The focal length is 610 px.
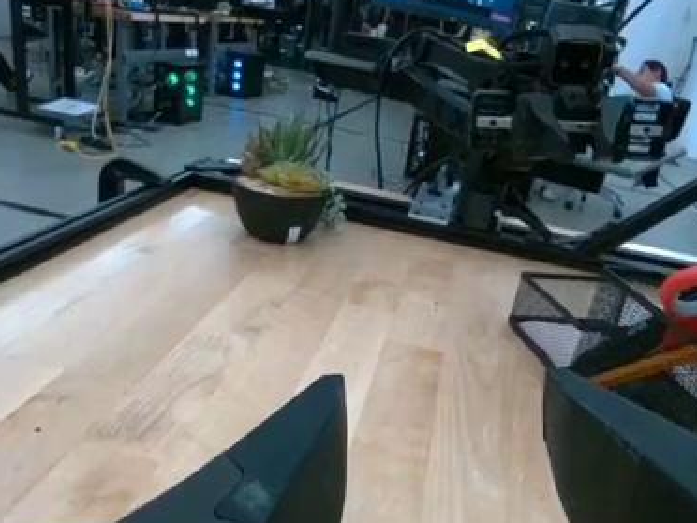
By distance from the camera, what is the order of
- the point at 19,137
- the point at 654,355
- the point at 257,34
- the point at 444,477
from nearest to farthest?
the point at 444,477 < the point at 654,355 < the point at 19,137 < the point at 257,34

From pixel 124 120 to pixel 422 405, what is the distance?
396.2 centimetres

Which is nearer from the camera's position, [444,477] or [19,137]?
[444,477]

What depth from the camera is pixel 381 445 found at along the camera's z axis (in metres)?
0.365

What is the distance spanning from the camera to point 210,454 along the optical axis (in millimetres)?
337

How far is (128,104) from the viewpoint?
12.988ft

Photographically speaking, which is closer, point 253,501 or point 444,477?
point 253,501

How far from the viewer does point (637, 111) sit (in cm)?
53.5

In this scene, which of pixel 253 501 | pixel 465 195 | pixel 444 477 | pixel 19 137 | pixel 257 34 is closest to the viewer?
pixel 253 501

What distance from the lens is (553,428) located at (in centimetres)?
9.6

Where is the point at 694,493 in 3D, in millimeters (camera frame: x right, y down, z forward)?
(36, 24, 60)

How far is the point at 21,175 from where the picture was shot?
3.116 m

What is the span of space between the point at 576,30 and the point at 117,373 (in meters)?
0.478

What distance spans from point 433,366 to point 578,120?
10.71 inches

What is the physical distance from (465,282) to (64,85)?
12.984ft

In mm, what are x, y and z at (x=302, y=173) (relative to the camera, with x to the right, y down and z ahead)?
(-47, -91, 642)

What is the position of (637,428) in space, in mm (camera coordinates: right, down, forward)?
(38, 22, 76)

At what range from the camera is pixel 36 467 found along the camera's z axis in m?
0.312

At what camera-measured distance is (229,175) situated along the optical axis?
0.801 m

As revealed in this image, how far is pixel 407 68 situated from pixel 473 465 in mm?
624

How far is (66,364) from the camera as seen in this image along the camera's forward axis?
398 mm

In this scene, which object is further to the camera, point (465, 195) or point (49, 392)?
point (465, 195)

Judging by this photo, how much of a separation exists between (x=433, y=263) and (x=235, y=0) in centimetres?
418.0
